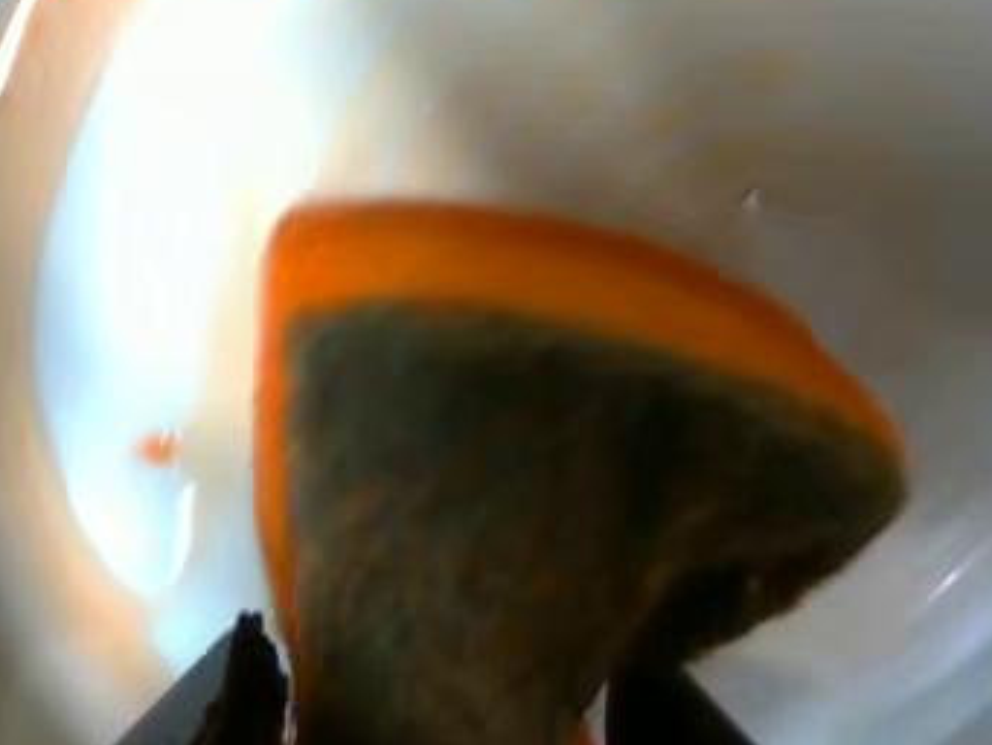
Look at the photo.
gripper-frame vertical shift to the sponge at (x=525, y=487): Up: 1.8 centimeters.
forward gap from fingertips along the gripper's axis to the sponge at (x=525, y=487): 0.7 centimeters.
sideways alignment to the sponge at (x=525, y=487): Right: 0.9 centimeters.
